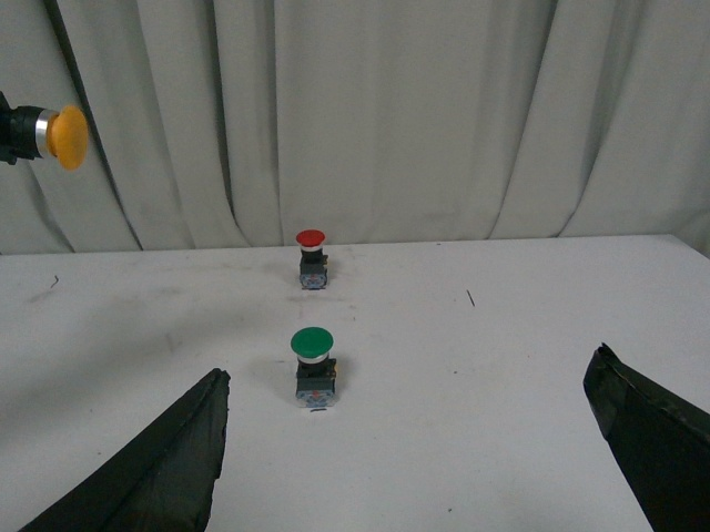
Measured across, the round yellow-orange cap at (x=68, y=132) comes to 3 centimeters.
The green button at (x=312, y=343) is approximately 4 centimeters in width.
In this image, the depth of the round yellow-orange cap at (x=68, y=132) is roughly 31 centimeters.
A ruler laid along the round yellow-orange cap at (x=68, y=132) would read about 5 centimeters.
